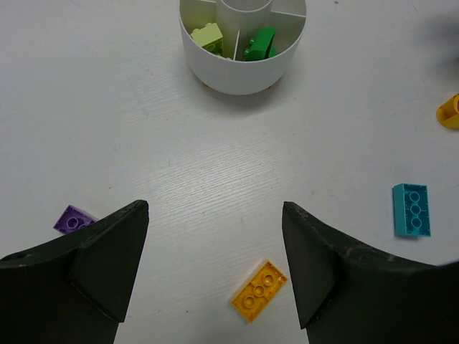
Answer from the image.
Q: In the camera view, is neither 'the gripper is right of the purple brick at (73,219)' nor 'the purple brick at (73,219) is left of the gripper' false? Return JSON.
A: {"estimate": "yes"}
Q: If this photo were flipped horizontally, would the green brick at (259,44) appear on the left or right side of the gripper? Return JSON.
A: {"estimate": "left"}
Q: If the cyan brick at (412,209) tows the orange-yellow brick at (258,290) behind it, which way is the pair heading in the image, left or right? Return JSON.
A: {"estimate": "right"}
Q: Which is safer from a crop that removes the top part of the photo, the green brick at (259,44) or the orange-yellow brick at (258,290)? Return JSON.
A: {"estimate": "the orange-yellow brick"}
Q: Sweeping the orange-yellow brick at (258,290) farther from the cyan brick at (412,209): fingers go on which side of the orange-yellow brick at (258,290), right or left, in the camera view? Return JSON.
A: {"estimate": "right"}
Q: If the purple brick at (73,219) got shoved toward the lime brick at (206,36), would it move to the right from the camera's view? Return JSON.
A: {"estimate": "yes"}
